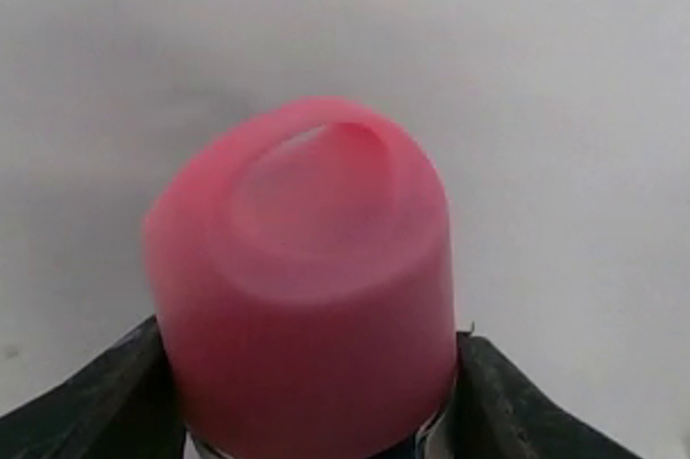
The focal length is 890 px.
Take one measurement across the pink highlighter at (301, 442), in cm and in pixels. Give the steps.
Physical size: about 3.6 cm
Edge pixels: (199, 449), (448, 434)
Size in the image = sqrt((448 - 199)^2 + (449 - 434)^2) = 249 px
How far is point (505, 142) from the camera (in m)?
0.25
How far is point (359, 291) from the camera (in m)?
0.11
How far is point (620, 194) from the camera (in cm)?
27.5
